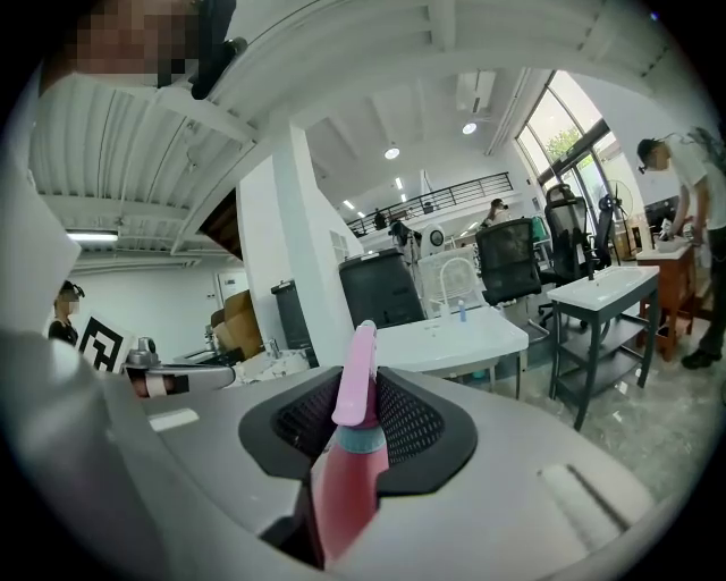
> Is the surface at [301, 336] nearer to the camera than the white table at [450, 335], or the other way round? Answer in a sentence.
Of the white table at [450, 335] and the surface at [301, 336], the one in front from the camera's view is the white table at [450, 335].
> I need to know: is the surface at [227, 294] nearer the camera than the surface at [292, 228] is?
no
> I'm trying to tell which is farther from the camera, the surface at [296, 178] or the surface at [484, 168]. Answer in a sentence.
Ranking the surface at [296, 178] and the surface at [484, 168] by depth, the farther comes out as the surface at [484, 168].
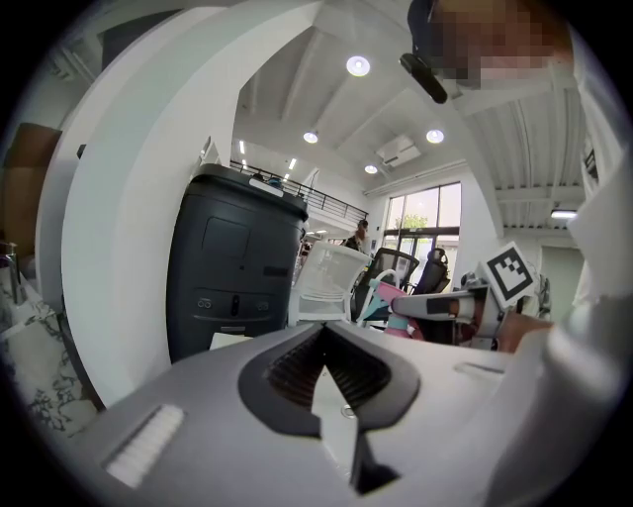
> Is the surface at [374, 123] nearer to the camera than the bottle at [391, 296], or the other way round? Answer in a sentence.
Of the bottle at [391, 296] and the surface at [374, 123], the one in front from the camera's view is the bottle at [391, 296].
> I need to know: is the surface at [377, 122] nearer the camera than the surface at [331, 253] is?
no
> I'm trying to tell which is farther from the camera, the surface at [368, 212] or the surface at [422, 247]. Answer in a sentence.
Ranking the surface at [368, 212] and the surface at [422, 247] by depth, the farther comes out as the surface at [368, 212].
